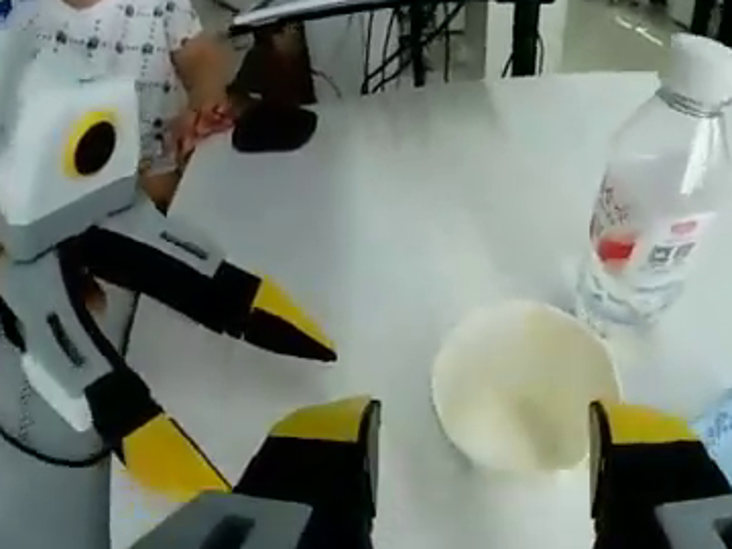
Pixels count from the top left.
Query: How far apart are the spot at <696, 110> and the spot at <387, 100> in real space, point to point (meters)? Roughly is fine. Reply in plain English.
Result: Between the spot at <696, 110> and the spot at <387, 100>, the distance is 0.39 m.
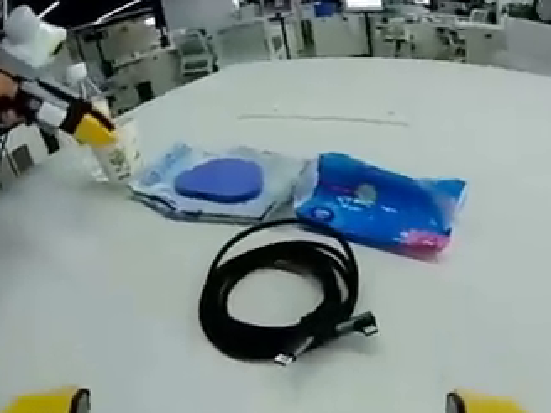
Query: How far apart are the spot at <32, 257> and the spot at <150, 57> in real space, point to point (meters)? Roughly is fine. Reply in plain English.
Result: Between the spot at <32, 257> and the spot at <150, 57>, the distance is 4.50 m.
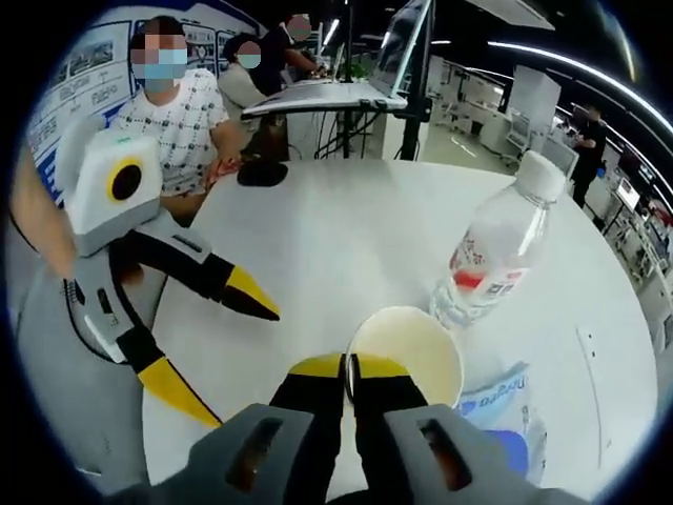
Query: How far apart are the spot at <375, 71> and the spot at <349, 187> in real space, point to point (meters)? Roughly is fine. Reply in plain English.
Result: Between the spot at <375, 71> and the spot at <349, 187>, the distance is 0.33 m.
